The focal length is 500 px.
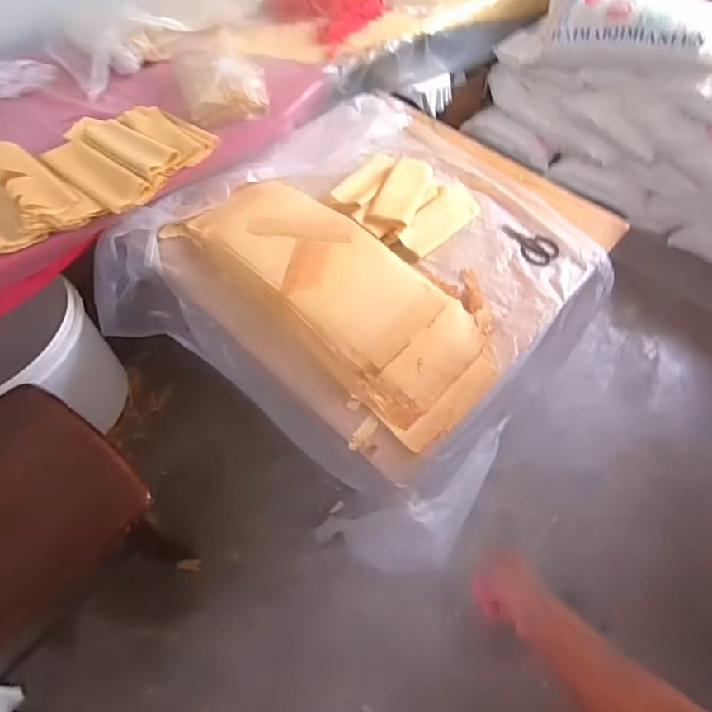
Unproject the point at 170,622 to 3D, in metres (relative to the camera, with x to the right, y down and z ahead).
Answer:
(-0.430, 0.621, 1.368)

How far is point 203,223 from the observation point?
1.31 meters

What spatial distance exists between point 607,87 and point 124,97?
5.786 feet

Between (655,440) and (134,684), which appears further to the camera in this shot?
(655,440)

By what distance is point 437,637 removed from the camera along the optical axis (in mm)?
1319

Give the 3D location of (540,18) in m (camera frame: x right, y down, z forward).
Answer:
(0.828, -1.516, 1.964)

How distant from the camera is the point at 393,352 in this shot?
1061 mm

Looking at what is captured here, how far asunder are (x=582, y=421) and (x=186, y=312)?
4.016ft

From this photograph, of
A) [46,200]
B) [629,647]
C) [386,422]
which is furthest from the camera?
[629,647]

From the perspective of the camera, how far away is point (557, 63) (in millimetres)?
1862

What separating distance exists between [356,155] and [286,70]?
1.151 ft

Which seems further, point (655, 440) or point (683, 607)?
point (655, 440)

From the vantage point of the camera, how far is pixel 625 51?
1.68 m

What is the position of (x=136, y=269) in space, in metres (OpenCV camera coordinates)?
(-0.531, -0.231, 1.292)

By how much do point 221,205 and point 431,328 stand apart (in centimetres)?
67.2

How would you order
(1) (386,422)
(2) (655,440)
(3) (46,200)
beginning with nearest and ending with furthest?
(1) (386,422)
(3) (46,200)
(2) (655,440)

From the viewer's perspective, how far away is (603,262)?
4.136 ft

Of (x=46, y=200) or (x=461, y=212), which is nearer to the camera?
(x=46, y=200)

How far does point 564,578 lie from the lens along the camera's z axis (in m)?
1.39

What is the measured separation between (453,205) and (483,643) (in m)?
1.10

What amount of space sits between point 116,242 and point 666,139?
1.98 metres

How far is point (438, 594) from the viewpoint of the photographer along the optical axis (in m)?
1.35

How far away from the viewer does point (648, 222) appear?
2019 millimetres
